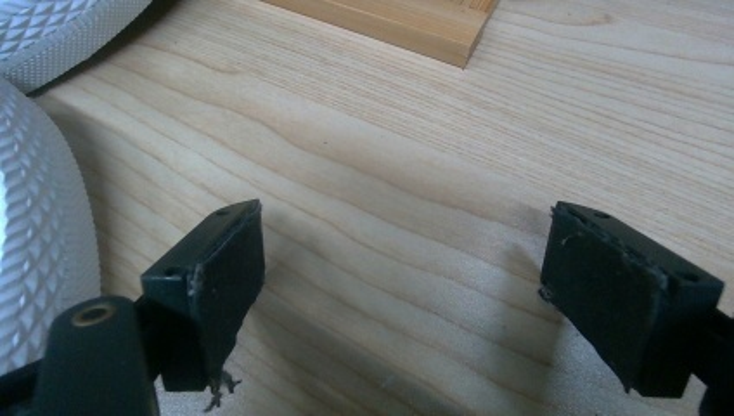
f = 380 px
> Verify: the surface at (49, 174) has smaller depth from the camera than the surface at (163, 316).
no
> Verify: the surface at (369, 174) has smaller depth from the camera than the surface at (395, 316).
no
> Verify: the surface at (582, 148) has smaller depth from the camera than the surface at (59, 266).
no
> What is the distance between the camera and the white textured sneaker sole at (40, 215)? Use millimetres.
84
